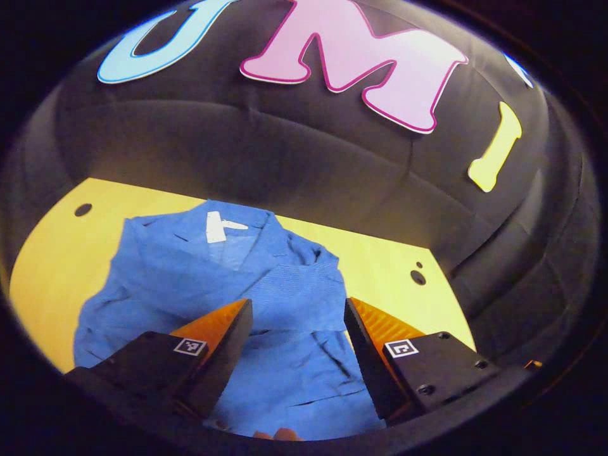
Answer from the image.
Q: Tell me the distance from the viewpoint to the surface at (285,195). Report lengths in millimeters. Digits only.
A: 411
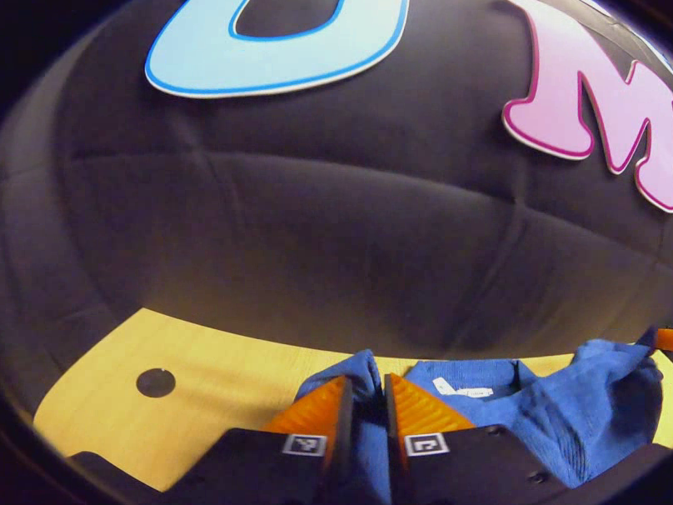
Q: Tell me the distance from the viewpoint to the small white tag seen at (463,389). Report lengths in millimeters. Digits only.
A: 262
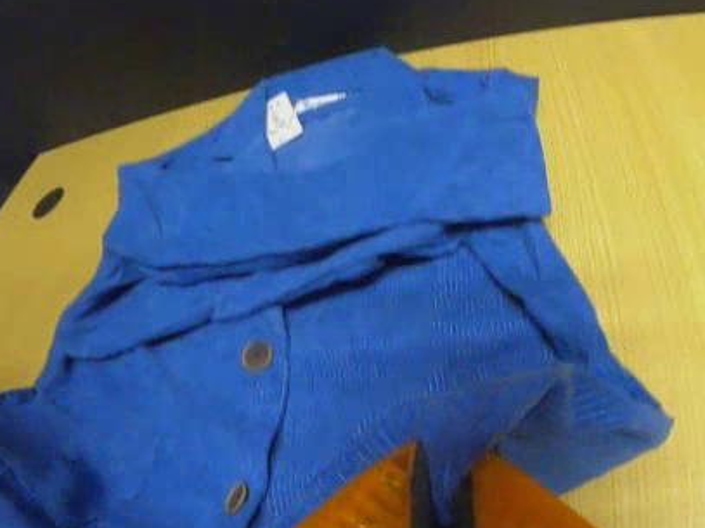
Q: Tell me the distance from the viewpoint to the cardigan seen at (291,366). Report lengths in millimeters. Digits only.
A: 320
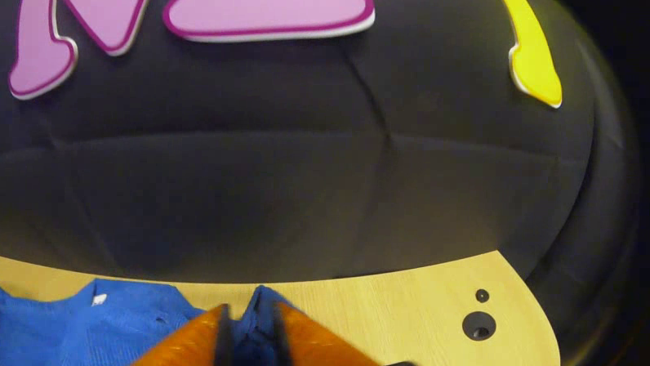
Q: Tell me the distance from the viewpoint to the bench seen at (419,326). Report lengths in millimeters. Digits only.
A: 260
